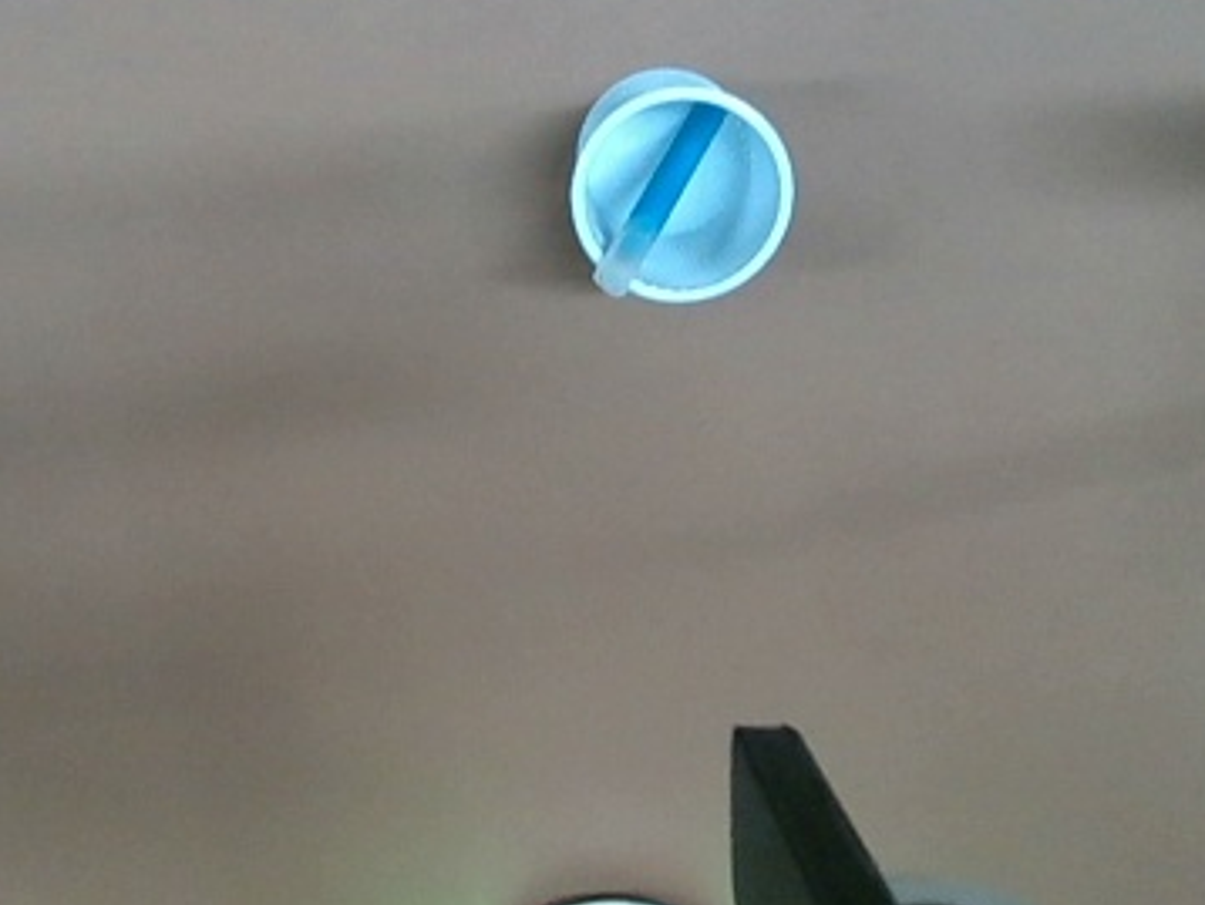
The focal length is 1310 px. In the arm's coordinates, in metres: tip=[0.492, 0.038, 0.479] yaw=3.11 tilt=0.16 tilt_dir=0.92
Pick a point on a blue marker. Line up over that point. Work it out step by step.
Blue marker: pixel (617, 270)
Going straight down, the gripper lands at: (496, 157)
Gap right in the image ≈ 0.054 m
Gap up in the image ≈ -0.031 m
Image right, in the arm's axes = (cos(yaw), sin(yaw)) = (cos(3.11), sin(3.11)) = (-1.000, 0.032)
Image up, in the arm's axes = (-sin(yaw), cos(yaw)) = (-0.032, -1.000)
Move = gap right × image right + gap up × image up = 0.054 × (-1.000, 0.032) + (-0.031) × (-0.032, -1.000) = (-0.053, 0.033) m
New position = tip + move = (0.492, 0.038) + (-0.053, 0.033) = (0.439, 0.071) m
Distance to move = √((-0.053)² + 0.033²) = 0.062 m
Lined up already (within 0.02 m)? 0.062 ≥ 0.02, so no
